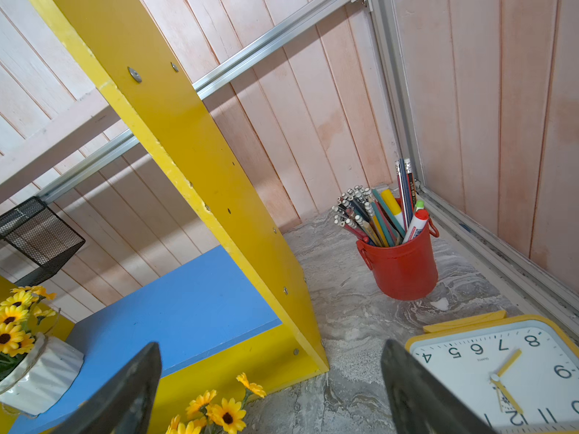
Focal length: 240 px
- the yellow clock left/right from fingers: Right: 9.6 inches.
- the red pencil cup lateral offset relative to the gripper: Right: 7.0 inches.
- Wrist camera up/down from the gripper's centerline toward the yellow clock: Down.
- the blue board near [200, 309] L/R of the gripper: Left.
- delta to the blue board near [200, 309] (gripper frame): Left: 4.5 inches, down: 8.0 inches, forward: 8.5 inches.
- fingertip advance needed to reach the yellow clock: 4.0 inches.
